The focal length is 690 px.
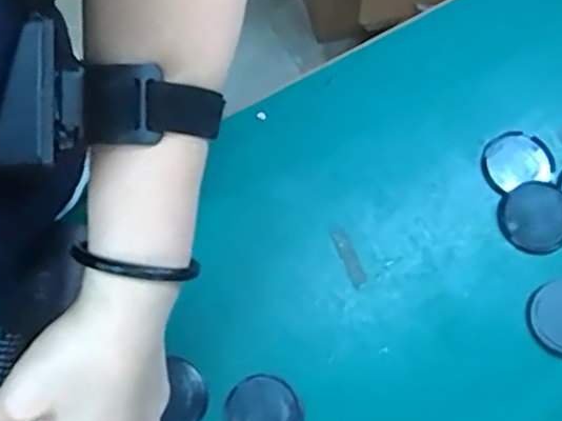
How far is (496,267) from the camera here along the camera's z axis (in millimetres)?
509

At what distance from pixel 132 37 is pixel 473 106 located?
32.3 centimetres

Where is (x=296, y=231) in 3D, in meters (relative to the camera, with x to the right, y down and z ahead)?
(0.010, 0.015, 0.501)

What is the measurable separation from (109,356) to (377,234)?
0.831 feet

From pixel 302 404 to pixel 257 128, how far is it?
0.199 m

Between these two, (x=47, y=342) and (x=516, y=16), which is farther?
(x=516, y=16)

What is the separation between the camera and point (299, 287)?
0.492m

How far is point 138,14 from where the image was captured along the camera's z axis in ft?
0.935

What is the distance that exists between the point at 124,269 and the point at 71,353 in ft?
0.144

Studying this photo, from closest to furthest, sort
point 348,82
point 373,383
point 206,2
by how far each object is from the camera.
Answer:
point 206,2 < point 373,383 < point 348,82

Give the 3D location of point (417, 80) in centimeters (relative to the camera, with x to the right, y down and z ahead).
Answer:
(10.3, -9.9, 53.5)

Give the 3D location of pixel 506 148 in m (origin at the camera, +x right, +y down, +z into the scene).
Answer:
(0.166, -0.046, 0.530)

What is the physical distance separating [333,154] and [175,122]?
22.9 cm

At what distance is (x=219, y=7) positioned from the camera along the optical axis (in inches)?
12.02

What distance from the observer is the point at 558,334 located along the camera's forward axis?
50.0 centimetres

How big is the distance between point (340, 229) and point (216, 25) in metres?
0.232

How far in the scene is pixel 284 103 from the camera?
20.48 inches

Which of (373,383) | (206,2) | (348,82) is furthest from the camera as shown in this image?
(348,82)

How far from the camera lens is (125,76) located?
0.957 ft

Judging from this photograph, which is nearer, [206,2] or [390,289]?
[206,2]

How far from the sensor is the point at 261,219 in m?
0.501

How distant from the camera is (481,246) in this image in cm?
51.2
